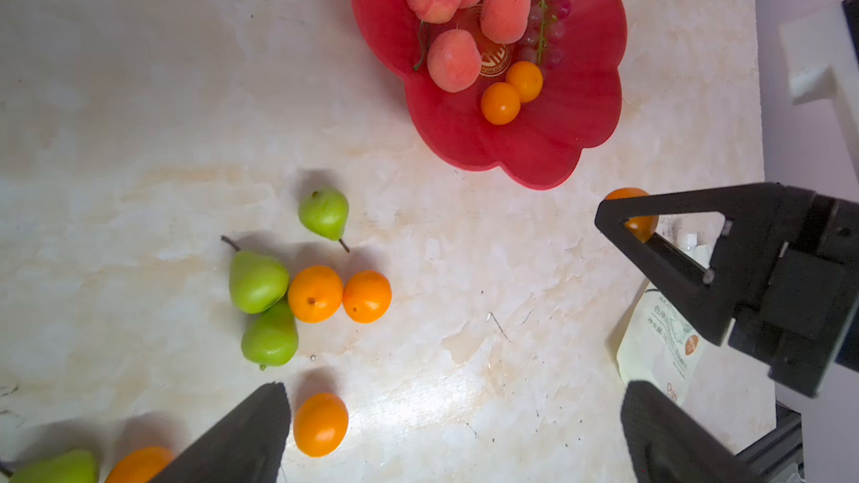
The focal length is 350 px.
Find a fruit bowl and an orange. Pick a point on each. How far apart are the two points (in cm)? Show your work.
Fruit bowl: at (568, 120), depth ≈ 31.9 cm
Orange: at (367, 289), depth ≈ 23.3 cm
Gap across the image ≈ 20.2 cm
Depth gap = 31.9 - 23.3 = 8.6 cm
Distance = √(gap across the image² + depth gap²) = √(20.2² + 8.6²) = 22.0 cm
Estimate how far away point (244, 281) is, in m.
0.201
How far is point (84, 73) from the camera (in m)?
0.192
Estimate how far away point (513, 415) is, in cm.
31.6
